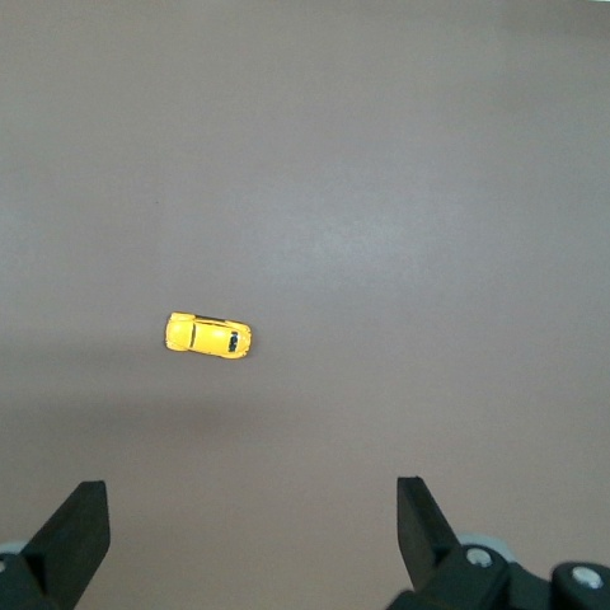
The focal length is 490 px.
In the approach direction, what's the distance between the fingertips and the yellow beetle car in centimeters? 43.3 cm.
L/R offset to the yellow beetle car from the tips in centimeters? Left: 10.3 cm.
